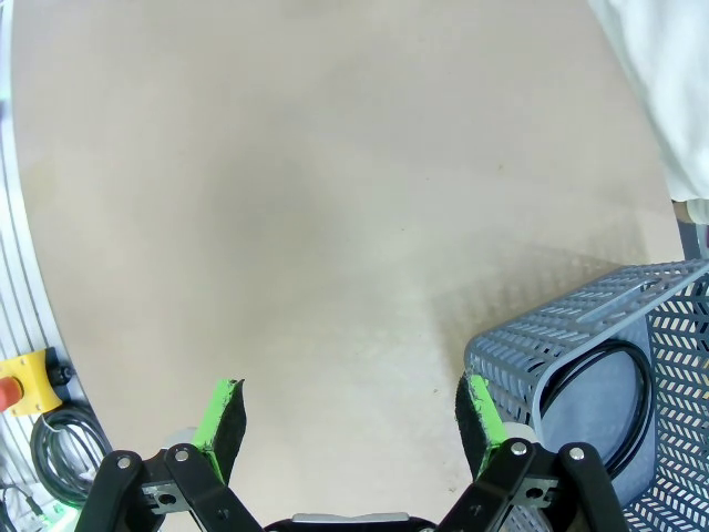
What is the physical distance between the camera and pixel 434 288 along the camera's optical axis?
304 mm

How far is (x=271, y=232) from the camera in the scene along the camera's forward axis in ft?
0.948

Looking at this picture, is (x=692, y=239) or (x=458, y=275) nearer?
(x=458, y=275)

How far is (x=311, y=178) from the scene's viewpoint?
0.954 ft

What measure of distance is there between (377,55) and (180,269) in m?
0.230

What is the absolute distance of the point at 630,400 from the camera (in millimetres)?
329

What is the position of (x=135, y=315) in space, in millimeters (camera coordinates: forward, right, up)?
(279, -170, -32)

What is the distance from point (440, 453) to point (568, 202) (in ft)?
0.800

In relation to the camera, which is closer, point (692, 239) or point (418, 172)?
point (418, 172)

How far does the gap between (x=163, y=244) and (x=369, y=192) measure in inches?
6.36

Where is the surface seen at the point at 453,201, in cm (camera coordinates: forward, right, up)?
(30.3, 7.7, 5.7)

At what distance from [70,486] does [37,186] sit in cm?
38.8

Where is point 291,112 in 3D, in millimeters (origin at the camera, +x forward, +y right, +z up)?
(287, -48, 124)

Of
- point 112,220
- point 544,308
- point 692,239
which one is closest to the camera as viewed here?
point 112,220

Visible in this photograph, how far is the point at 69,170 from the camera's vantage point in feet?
0.879

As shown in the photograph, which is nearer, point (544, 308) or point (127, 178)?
point (127, 178)

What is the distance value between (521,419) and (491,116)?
0.238 m

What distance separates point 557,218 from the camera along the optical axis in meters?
0.314

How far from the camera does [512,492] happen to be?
7.5 centimetres

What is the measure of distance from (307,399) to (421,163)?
202mm

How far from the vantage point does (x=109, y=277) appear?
276mm

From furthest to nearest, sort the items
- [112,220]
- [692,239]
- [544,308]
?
[692,239], [544,308], [112,220]

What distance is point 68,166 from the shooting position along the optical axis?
0.268 m
